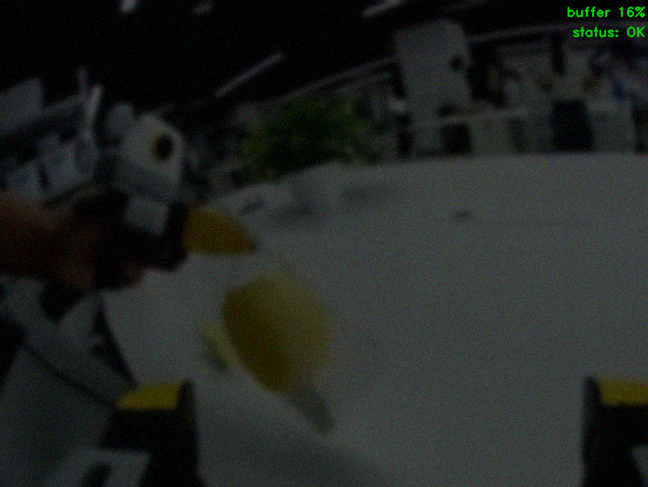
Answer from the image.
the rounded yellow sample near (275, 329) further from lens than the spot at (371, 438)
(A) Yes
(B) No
(B)
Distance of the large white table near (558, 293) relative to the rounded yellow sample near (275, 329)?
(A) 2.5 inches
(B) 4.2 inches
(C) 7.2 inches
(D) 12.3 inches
(D)
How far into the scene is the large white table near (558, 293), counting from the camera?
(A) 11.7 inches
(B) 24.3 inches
(A)
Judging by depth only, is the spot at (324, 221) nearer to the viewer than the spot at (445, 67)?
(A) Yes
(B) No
(A)
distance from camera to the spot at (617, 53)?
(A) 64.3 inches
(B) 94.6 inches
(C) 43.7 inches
(A)
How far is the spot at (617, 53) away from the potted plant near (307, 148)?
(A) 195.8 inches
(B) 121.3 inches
(B)
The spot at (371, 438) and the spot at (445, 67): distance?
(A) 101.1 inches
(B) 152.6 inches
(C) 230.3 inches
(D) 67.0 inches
(C)
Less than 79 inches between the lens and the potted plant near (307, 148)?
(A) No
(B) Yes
(B)
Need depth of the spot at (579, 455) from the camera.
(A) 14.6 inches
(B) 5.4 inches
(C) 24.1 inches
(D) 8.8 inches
(B)
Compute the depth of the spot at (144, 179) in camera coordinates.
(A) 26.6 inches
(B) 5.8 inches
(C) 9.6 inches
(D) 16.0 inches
(C)
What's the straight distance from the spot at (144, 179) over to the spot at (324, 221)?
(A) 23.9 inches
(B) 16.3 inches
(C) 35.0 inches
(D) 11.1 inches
(A)
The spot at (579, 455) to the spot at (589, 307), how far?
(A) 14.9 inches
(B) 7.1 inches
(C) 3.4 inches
(B)
